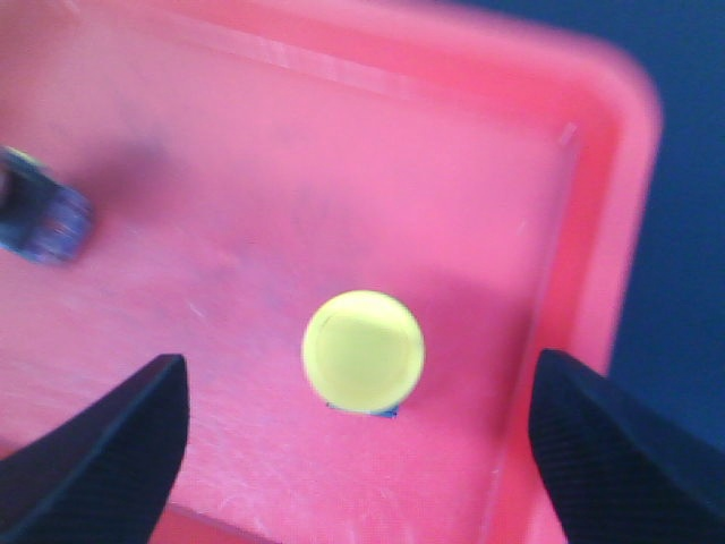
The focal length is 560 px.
Q: The red-capped push-button switch @ (x=39, y=214), left of the hand or right of it? Return JSON.
A: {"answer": "left"}
Q: The red-capped push-button switch @ (x=39, y=214): still ahead of the fingertips after they advance 30 centimetres in the direction they face? Return JSON.
A: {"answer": false}
Q: Is the yellow-capped switch @ (x=363, y=350) less than 20 centimetres from the gripper's fingertips? Return JSON.
A: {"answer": true}
